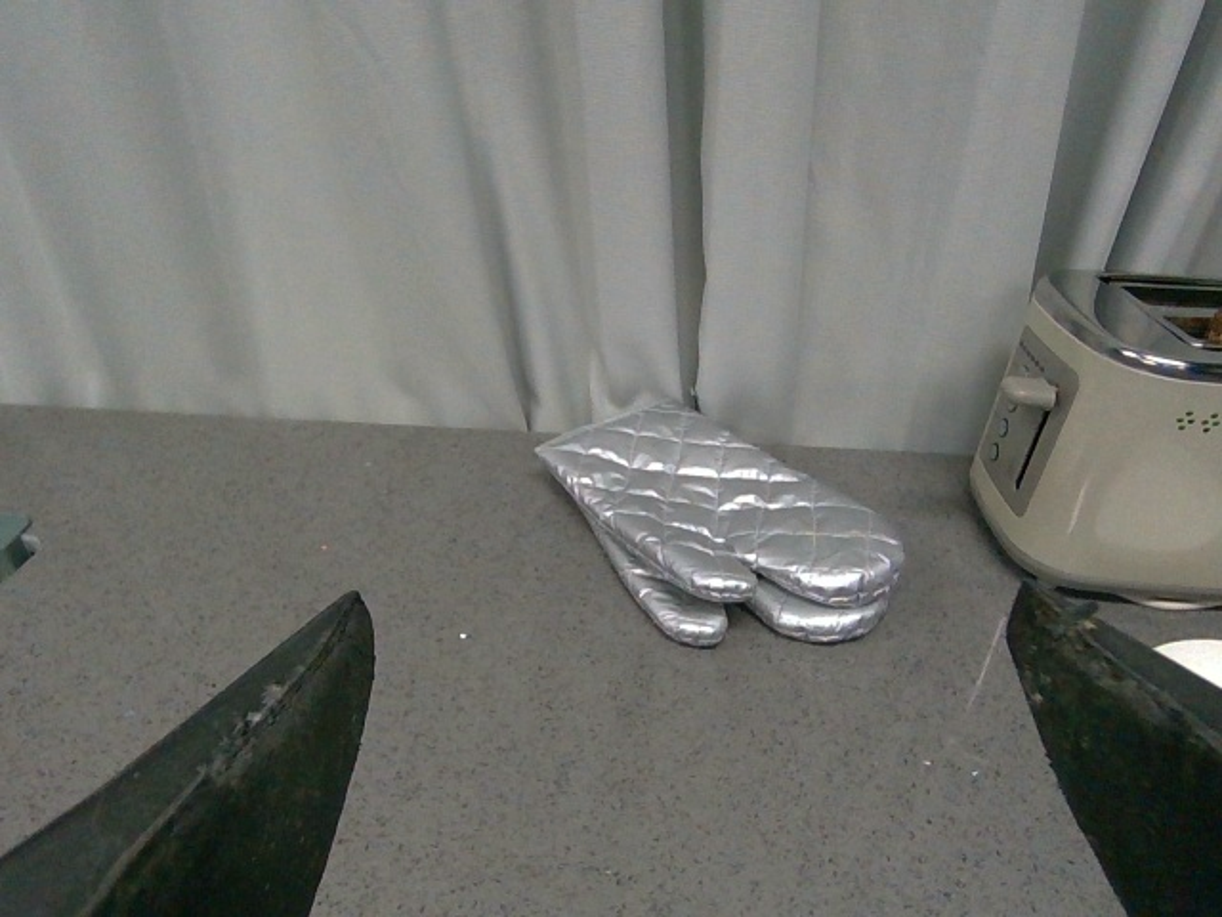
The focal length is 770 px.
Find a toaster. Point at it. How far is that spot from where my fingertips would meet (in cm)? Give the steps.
Where the fingertips would meet: at (687, 608), depth ~ 10.2 cm
Toaster: at (1096, 463), depth ~ 47.9 cm
Forward = object depth - fingertip depth = 47.9 - 10.2 = 37.7 cm
Right of the fingertips ~ 29.8 cm
Down from the fingertips ~ -2.3 cm
Straight-line distance = sqrt(forward**2 + right**2 + down**2) = sqrt(37.7**2 + 29.8**2 + (-2.3)**2) = 48.1 cm
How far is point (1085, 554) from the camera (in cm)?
50.9
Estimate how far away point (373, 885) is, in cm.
35.3
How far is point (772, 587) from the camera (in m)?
0.503
